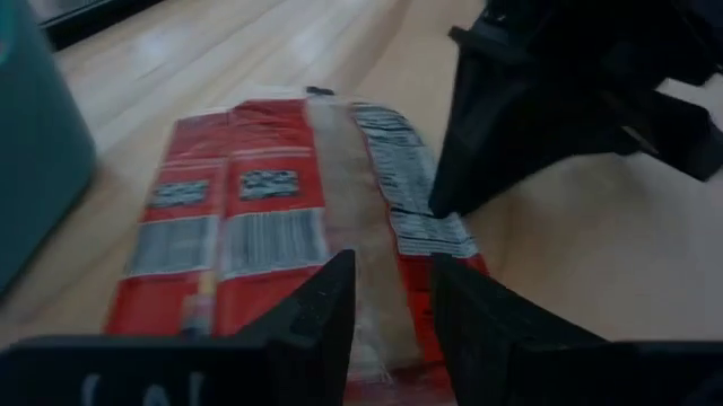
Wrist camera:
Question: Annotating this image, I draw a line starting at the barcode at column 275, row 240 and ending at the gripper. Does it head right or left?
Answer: right

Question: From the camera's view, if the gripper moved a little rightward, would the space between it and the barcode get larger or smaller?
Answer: larger

